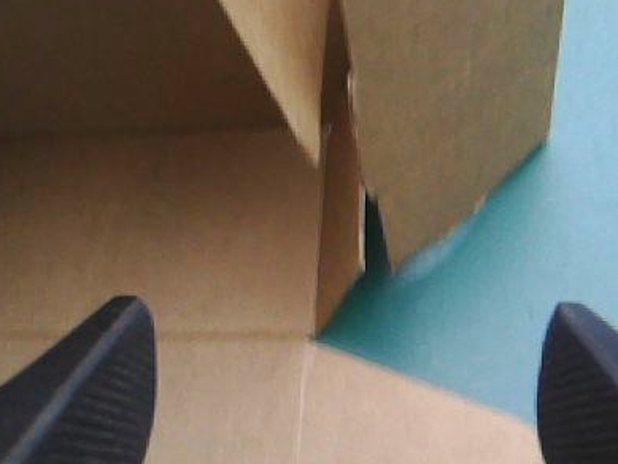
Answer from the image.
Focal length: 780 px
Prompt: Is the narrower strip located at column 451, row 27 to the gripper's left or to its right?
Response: right

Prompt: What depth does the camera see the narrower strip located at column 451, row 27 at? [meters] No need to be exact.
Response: 0.25 metres

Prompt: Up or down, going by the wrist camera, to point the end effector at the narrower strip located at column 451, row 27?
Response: up

